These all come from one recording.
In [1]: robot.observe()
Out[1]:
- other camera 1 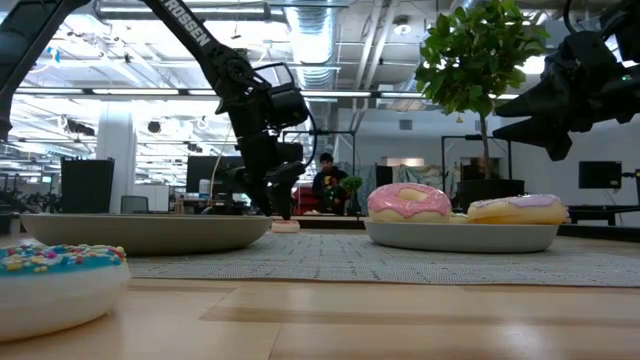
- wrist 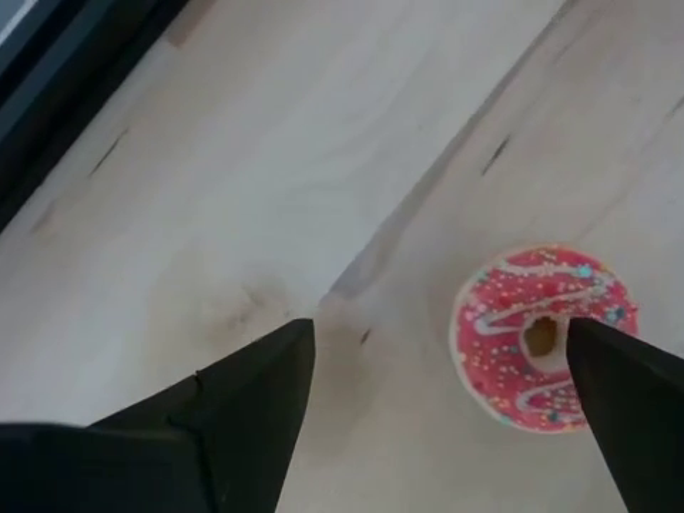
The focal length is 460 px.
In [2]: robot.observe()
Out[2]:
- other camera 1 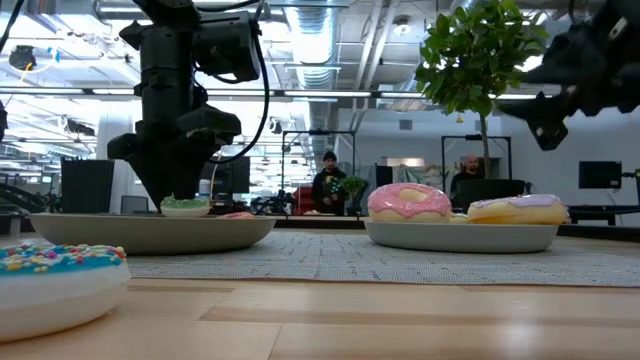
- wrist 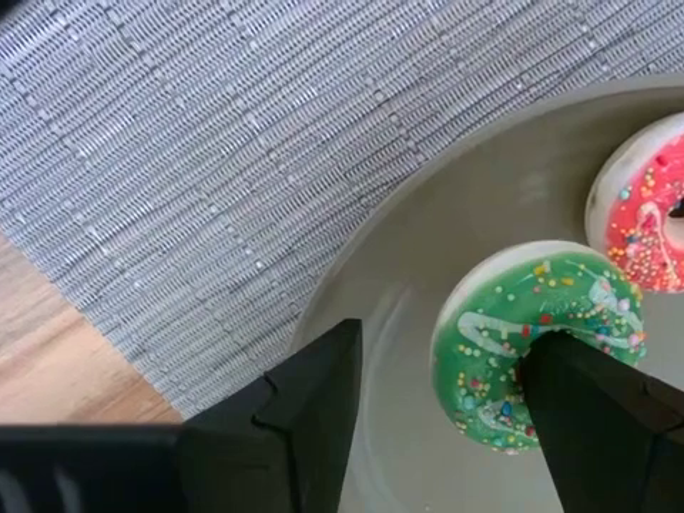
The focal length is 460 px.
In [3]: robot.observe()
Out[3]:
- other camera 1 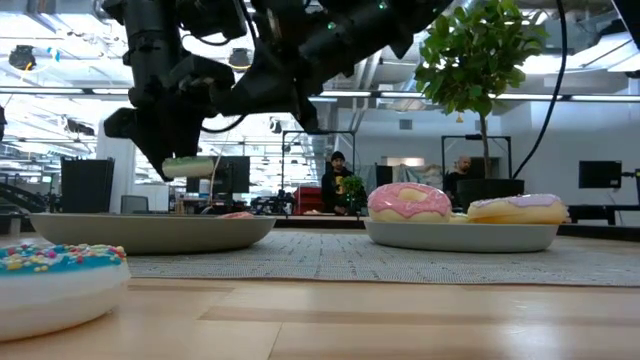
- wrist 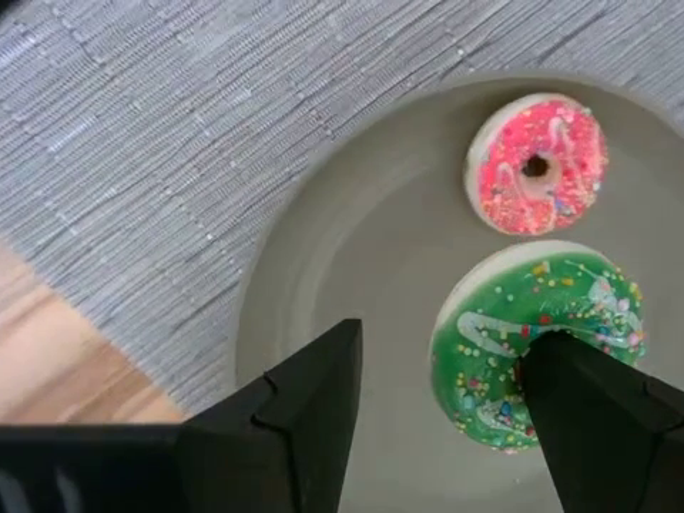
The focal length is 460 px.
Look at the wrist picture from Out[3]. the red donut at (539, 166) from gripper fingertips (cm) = 8
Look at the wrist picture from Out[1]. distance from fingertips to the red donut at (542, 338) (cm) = 3
